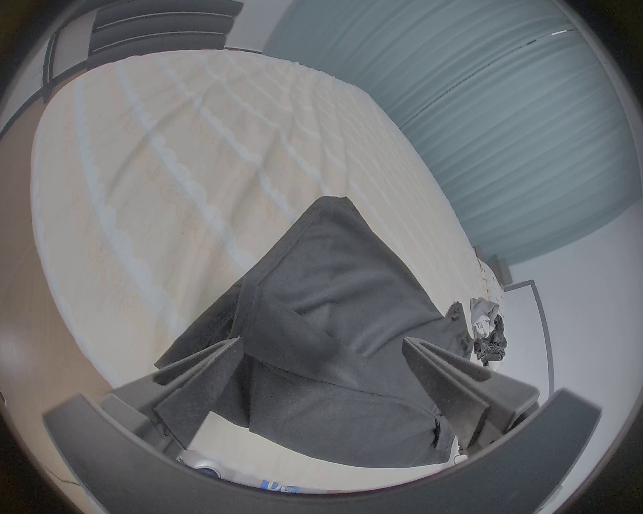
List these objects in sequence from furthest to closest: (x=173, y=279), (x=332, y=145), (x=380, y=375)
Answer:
(x=332, y=145)
(x=380, y=375)
(x=173, y=279)

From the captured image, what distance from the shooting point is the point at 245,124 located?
0.192m

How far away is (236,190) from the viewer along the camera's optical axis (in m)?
0.157

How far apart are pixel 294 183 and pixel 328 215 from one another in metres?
0.059

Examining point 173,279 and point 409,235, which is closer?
point 173,279

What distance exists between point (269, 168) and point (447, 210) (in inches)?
39.44

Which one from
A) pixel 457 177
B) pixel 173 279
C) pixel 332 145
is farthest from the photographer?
pixel 457 177

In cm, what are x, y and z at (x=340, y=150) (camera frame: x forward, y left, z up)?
(30.3, -3.9, 20.5)

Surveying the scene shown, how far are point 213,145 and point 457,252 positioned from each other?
2.901 feet

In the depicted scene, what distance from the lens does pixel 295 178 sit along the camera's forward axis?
0.692 feet

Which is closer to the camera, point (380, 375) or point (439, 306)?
point (380, 375)

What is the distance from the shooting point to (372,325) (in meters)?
0.193

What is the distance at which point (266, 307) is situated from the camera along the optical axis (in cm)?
13.0

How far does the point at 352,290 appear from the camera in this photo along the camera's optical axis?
0.193 meters

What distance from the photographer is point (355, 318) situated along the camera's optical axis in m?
0.182

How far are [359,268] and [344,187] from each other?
0.446 ft

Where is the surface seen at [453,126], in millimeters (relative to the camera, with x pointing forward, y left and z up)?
(943, -1039, 1015)

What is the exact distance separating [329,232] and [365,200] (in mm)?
133

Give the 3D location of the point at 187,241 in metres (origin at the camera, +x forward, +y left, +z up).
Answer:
(0.118, 0.106, 0.012)

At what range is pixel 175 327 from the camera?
9.6 cm

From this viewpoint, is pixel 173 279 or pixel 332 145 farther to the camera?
pixel 332 145

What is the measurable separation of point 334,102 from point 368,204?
0.384 m

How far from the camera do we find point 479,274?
0.962m
